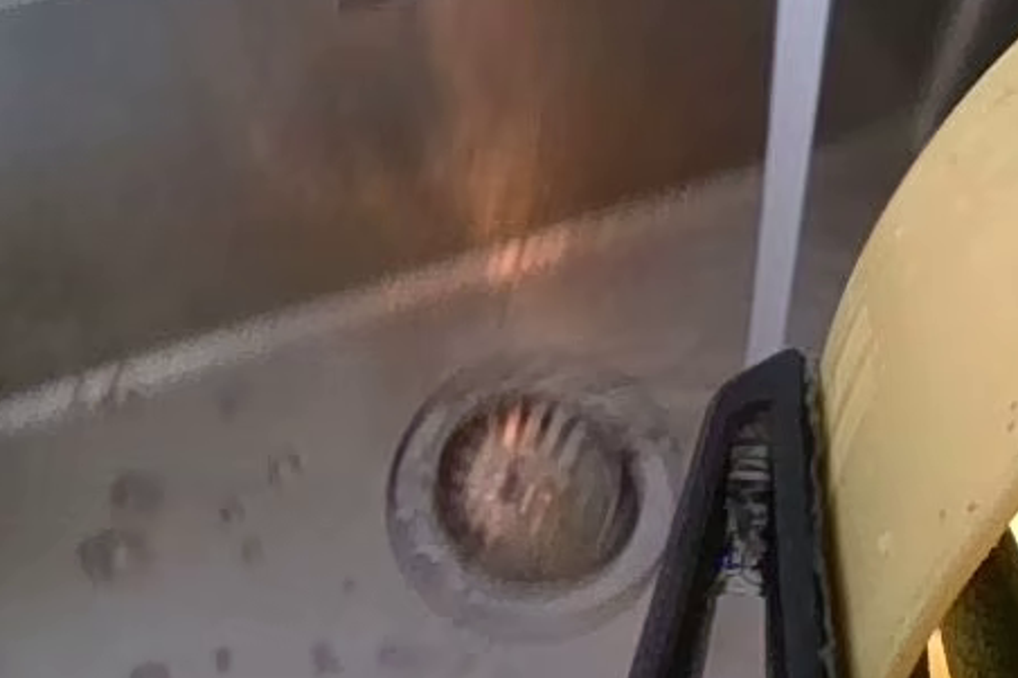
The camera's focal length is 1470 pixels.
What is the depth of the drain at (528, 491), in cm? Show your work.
Physical span ≈ 11.9 cm
Edge pixels: (521, 636), (535, 361)
Apparent span = √((535 − 521)² + (636 − 361)²) = 275 px
Depth = focal length × physical span / apparent span = 1470 × 11.9 / 275 = 63.6 cm
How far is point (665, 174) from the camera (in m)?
0.612
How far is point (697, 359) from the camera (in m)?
0.633
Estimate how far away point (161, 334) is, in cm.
56.1
